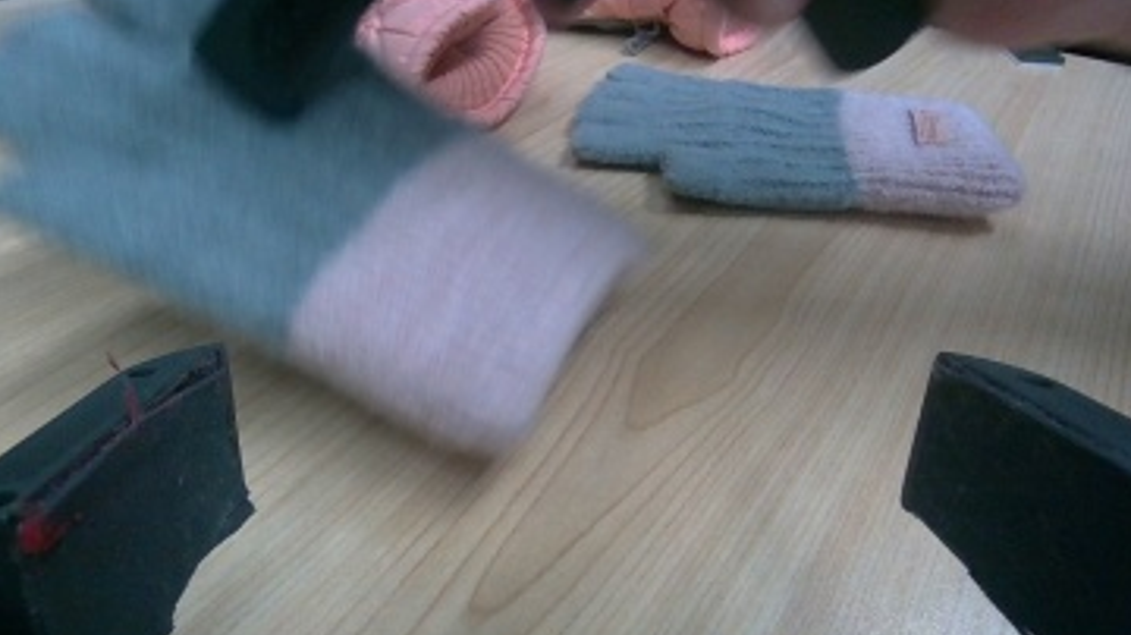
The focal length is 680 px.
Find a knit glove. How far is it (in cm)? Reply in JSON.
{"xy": [752, 146], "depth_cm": 25.1}
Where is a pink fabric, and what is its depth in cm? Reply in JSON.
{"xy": [450, 29], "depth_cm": 24.6}
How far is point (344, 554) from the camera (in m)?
0.138
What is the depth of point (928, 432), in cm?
8.4
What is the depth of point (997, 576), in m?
0.075
